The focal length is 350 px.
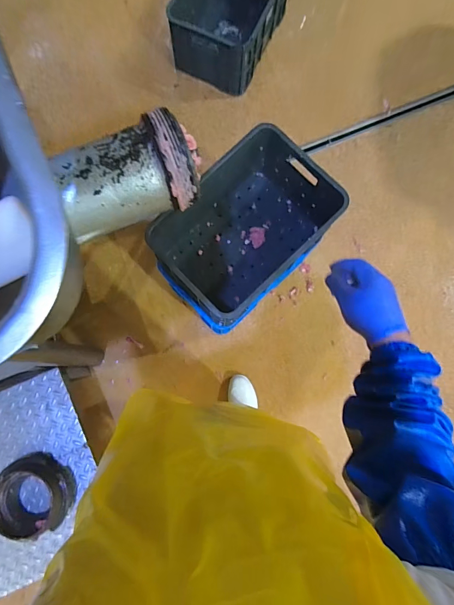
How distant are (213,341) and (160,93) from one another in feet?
3.722

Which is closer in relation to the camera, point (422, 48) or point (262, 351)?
point (262, 351)

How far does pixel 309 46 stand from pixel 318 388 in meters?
1.514

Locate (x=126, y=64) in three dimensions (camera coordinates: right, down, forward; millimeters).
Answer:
(-458, -1070, 1633)

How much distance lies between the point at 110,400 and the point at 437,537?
128.4 cm

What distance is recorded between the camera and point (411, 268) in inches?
58.37

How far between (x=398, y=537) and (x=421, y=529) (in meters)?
0.021

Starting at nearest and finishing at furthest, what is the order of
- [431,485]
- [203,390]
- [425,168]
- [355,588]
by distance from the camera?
[355,588]
[431,485]
[203,390]
[425,168]

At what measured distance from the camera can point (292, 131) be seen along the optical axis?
1572 millimetres

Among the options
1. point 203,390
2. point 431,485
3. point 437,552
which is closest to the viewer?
point 437,552

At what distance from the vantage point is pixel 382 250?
149.1 centimetres

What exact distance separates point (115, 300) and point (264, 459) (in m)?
1.216

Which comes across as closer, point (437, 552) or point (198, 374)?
point (437, 552)

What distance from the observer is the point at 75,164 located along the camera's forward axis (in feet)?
1.969

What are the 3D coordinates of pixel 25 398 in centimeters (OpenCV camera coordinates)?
(-67.8, 32.5, 111.6)

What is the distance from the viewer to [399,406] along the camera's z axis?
0.394 m

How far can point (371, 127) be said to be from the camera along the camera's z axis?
1.587 meters

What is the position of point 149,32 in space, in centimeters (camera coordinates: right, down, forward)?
(-35.6, -121.7, 165.5)

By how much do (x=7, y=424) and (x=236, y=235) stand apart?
1003mm

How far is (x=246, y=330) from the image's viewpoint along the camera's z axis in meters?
1.418

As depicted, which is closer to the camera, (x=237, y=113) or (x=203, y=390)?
(x=203, y=390)

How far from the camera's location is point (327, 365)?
1.406 m

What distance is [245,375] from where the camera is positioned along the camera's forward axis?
4.499 ft
